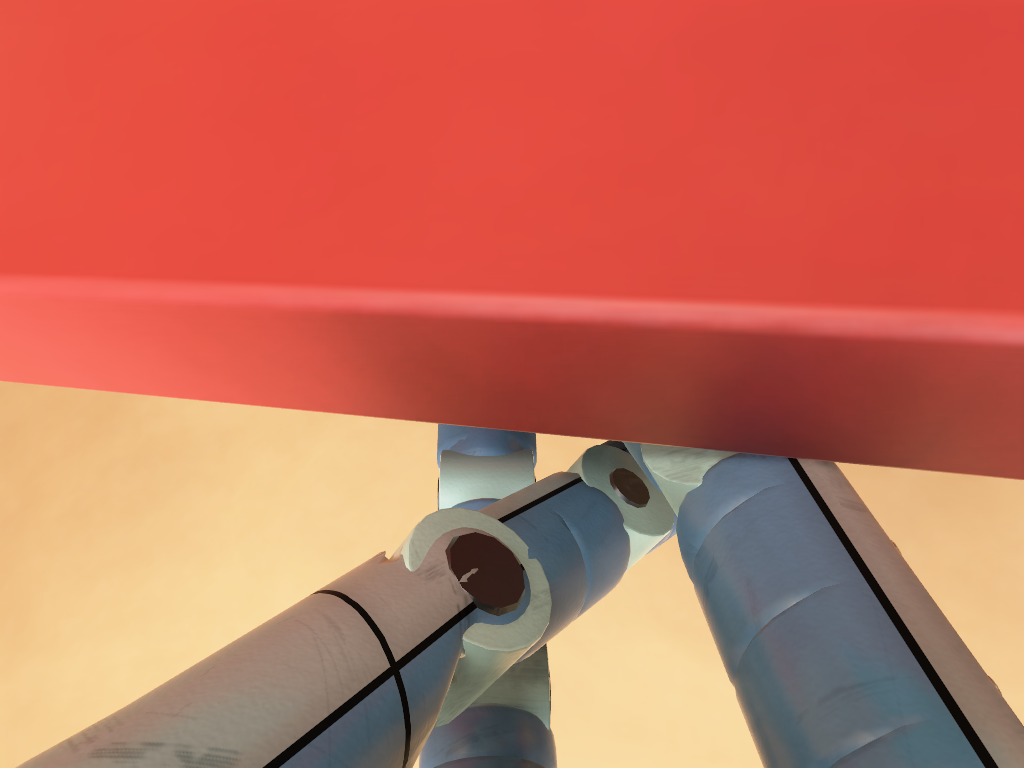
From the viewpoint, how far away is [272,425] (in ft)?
3.809

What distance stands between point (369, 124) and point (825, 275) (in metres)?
0.047

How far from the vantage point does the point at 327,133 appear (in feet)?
0.264

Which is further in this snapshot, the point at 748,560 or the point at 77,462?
the point at 77,462

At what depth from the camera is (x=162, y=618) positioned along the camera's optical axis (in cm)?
102.1

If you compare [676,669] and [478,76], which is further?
[676,669]

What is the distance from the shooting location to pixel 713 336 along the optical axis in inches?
2.37

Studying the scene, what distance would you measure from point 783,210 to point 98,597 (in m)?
1.197

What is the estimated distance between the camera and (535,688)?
11.1 centimetres

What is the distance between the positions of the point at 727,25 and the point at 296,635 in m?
0.068

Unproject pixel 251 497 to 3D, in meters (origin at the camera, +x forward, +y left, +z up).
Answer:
(1.097, 0.364, -0.159)

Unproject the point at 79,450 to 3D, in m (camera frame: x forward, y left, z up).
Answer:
(1.223, 0.675, -0.104)

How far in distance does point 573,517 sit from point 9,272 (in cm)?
6.8

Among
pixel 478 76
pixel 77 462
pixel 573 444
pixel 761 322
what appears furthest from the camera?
pixel 77 462

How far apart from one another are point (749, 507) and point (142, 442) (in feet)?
4.182

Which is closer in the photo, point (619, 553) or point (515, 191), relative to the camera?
point (515, 191)

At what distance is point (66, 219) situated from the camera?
8.4cm

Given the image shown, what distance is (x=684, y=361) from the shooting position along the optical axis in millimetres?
64

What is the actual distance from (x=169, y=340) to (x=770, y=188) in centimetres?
6.2

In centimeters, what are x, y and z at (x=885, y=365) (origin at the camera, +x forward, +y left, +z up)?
(5.9, -2.8, 0.1)

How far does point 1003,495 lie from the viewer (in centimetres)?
86.4

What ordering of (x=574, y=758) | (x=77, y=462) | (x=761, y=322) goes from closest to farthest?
1. (x=761, y=322)
2. (x=574, y=758)
3. (x=77, y=462)

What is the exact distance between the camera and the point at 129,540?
1104mm
